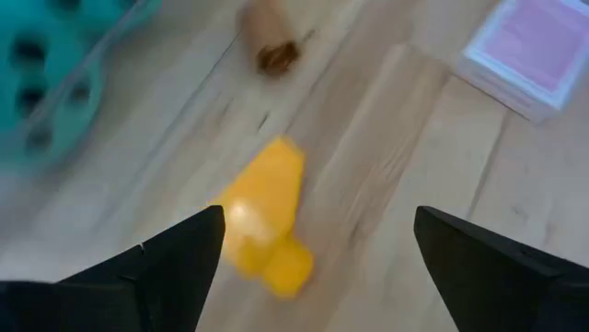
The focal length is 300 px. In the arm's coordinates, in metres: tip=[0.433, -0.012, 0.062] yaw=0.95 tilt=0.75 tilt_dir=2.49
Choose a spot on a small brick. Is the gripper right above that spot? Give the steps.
Small brick: at (262, 217)
Spot straight below the gripper: (311, 247)
Error right in the picture ≈ -0.025 m
Error up in the picture ≈ 0.009 m
Picture right, in the arm's axes = (cos(yaw), sin(yaw)) = (cos(0.95), sin(0.95)) = (0.582, 0.813)
Picture up, in the arm's axes = (-sin(yaw), cos(yaw)) = (-0.813, 0.582)
Move = error right × picture right + error up × picture up = -0.025 × (0.582, 0.813) + 0.009 × (-0.813, 0.582) = (-0.022, -0.015) m
New position = tip + move = (0.433, -0.012) + (-0.022, -0.015) = (0.411, -0.027) m
Distance to move = √((-0.022)² + (-0.015)²) = 0.027 m
Lined up (within 0.02 m)? 0.027 ≥ 0.02, so no
